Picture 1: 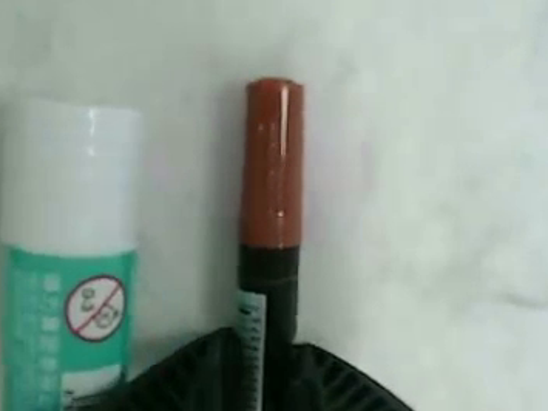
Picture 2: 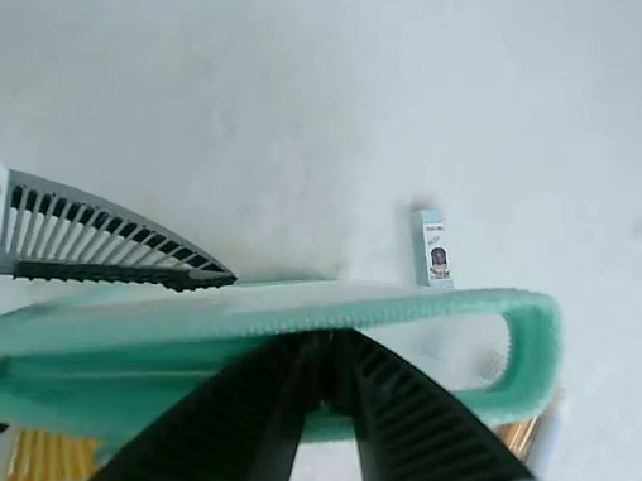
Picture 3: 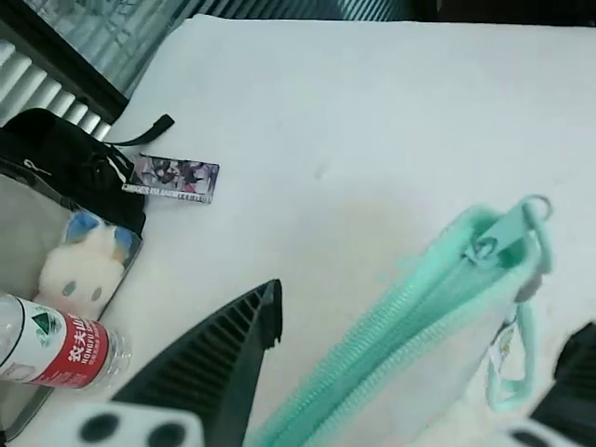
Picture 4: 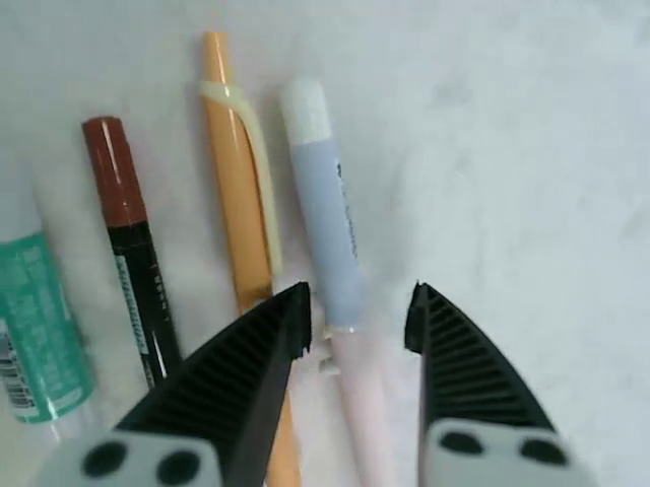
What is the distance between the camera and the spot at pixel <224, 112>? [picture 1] 119 mm.
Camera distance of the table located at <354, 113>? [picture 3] 440 mm.
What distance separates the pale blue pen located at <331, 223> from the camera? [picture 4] 132 mm.
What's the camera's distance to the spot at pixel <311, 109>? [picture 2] 308 mm.
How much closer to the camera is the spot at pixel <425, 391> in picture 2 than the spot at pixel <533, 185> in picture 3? 234 mm.
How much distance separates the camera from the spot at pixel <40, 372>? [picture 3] 328 mm.
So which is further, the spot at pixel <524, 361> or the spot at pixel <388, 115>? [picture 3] The spot at pixel <388, 115>.
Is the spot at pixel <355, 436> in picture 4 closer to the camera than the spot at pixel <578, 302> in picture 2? Yes.
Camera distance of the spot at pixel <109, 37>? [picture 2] 292 mm.
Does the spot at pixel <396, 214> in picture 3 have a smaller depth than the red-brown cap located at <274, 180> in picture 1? No.
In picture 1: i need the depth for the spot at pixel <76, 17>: 116 mm.
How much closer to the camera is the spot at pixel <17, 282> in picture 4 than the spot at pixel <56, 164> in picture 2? 159 mm.
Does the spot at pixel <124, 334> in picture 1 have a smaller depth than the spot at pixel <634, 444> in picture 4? Yes.
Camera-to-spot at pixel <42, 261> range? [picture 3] 388 mm.
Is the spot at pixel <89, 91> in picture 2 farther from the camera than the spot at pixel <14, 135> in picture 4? Yes.
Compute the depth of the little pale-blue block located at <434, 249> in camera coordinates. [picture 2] 316 mm.
